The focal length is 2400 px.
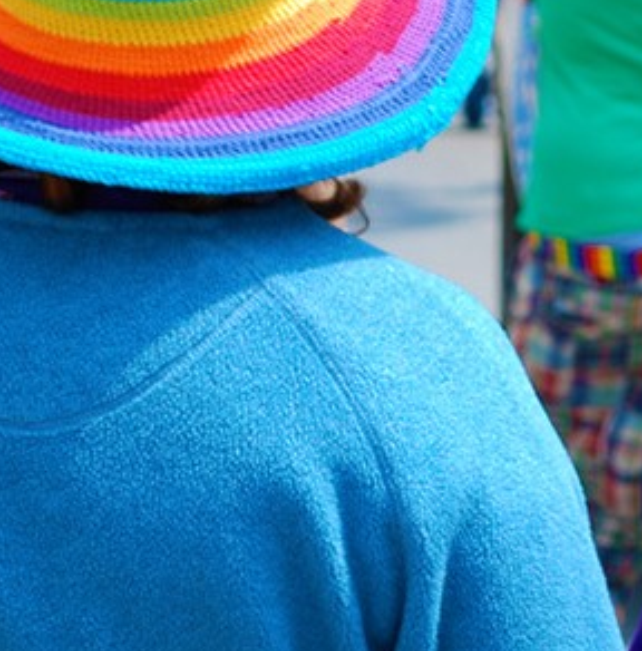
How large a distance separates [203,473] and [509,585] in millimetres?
203

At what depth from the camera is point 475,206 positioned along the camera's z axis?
1030cm

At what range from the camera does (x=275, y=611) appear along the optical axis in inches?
57.9

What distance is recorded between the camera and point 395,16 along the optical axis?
1.63 m

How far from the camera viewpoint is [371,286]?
153 centimetres

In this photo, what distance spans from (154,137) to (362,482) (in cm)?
26

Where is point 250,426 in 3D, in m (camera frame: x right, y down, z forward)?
(-0.04, 0.06, 1.47)

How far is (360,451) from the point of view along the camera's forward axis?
1.47 metres

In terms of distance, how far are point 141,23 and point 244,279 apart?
0.18 metres

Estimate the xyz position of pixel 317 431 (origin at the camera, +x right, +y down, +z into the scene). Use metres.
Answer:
(0.00, 0.06, 1.47)

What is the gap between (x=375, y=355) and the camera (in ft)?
4.91

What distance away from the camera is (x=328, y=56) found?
158 cm

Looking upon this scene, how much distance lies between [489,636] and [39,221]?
39 cm

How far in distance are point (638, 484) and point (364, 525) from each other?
2.52m

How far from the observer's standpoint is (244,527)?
1.47 m

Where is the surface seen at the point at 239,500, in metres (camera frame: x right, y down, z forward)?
(-0.05, 0.11, 1.47)

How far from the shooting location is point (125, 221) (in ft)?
5.07

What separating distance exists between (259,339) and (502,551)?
201 millimetres
